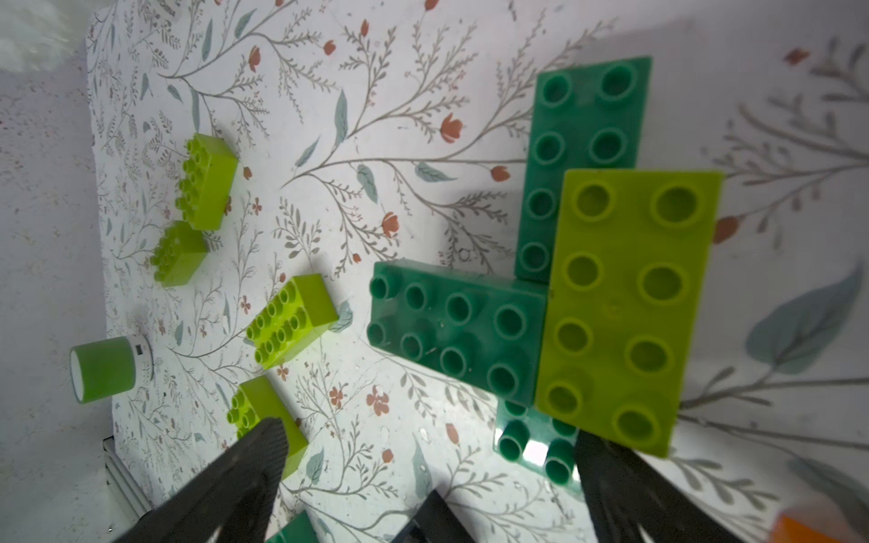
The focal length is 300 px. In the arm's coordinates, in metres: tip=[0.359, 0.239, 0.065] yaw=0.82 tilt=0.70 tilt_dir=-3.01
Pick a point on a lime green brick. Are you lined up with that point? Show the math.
Lime green brick: pixel (635, 219)
Spot straight below the gripper: (493, 383)
Offset right in the picture ~ 0.051 m
Offset up in the picture ~ 0.061 m
Picture right, in the arm's axes = (cos(yaw), sin(yaw)) = (cos(0.82), sin(0.82)) = (0.682, 0.731)
Picture up, in the arm's axes = (-sin(yaw), cos(yaw)) = (-0.731, 0.682)
Move = offset right * picture right + offset up * picture up = 0.051 * (0.682, 0.731) + 0.061 * (-0.731, 0.682) = (-0.010, 0.079) m
Target = tip + move = (0.359, 0.239) + (-0.010, 0.079) = (0.349, 0.318) m
Distance to move = sqrt((-0.010)**2 + 0.079**2) = 0.080 m
Lined up (within 0.02 m)? 0.080 >= 0.02, so no
